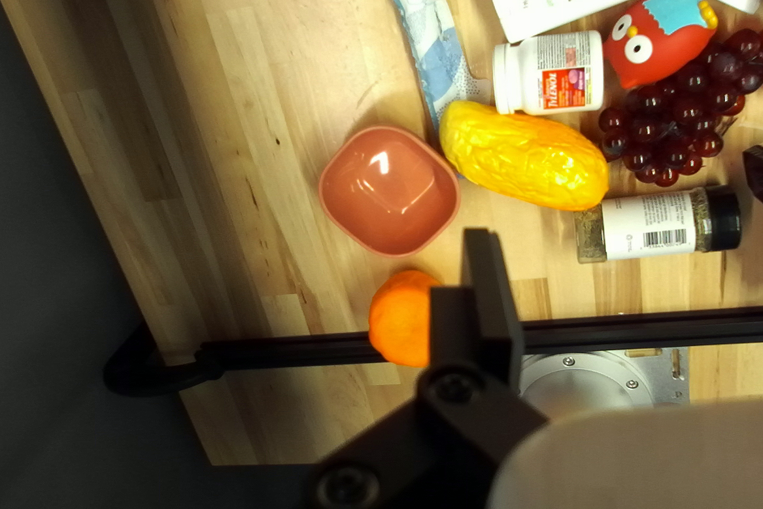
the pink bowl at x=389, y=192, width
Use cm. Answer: Somewhere near 9.5cm.
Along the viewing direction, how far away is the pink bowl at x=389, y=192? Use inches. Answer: Maybe 20.5in.
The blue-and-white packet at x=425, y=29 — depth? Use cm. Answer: It's roughly 45.4cm from the lens.
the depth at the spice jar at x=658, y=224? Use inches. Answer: I'd estimate 18.3in.
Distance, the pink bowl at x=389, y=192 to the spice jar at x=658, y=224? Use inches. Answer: Somewhere around 7.6in.
